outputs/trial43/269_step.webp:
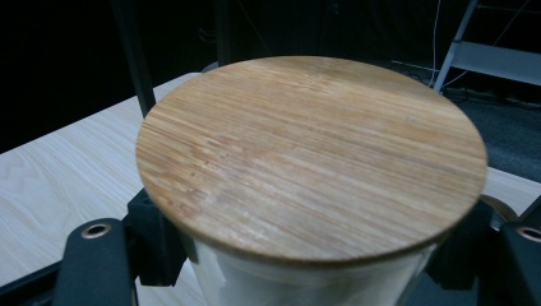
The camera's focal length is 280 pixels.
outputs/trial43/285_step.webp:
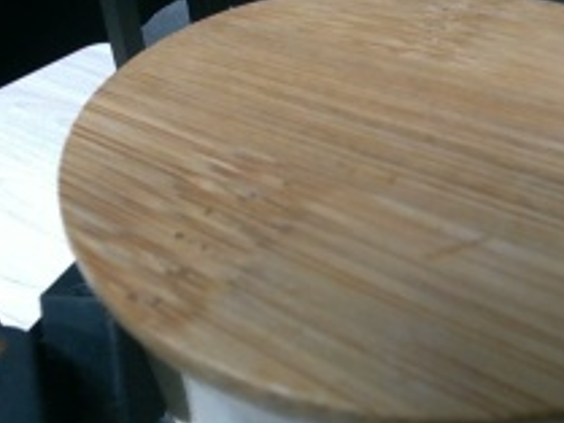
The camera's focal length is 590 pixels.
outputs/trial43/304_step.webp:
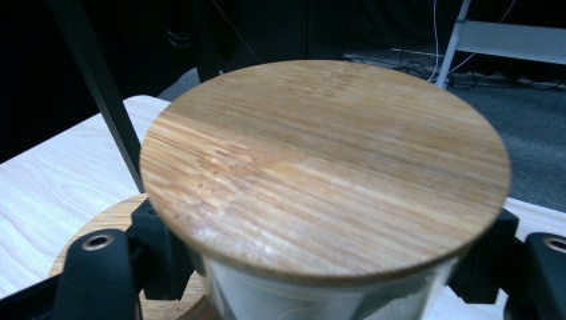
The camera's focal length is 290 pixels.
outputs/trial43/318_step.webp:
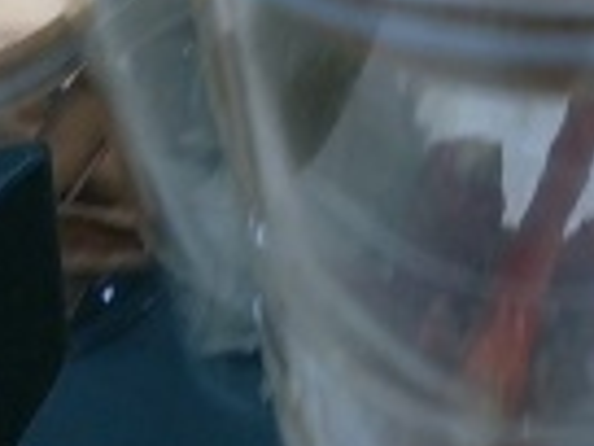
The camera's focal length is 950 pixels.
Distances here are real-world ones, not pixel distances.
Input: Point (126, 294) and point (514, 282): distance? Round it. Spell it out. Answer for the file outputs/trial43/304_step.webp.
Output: nine centimetres
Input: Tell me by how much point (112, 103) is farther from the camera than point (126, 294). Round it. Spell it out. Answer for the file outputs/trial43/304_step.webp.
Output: ten centimetres
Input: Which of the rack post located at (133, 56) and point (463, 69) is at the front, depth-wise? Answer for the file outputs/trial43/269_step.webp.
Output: the rack post located at (133, 56)
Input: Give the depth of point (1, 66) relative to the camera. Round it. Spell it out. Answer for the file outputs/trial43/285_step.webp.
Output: one hundred twenty-four centimetres
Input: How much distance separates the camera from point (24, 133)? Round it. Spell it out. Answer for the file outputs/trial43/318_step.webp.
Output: eighteen centimetres
